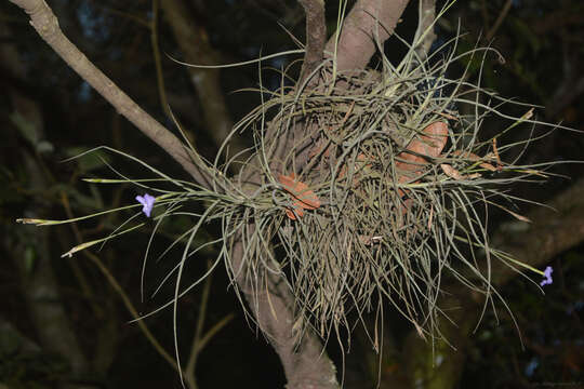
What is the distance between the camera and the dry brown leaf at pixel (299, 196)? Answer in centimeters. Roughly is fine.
68 cm
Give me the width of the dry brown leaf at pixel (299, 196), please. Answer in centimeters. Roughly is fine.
3 cm
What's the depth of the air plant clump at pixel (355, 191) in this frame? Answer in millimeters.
702 mm
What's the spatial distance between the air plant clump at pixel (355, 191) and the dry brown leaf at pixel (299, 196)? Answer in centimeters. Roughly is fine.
5 cm
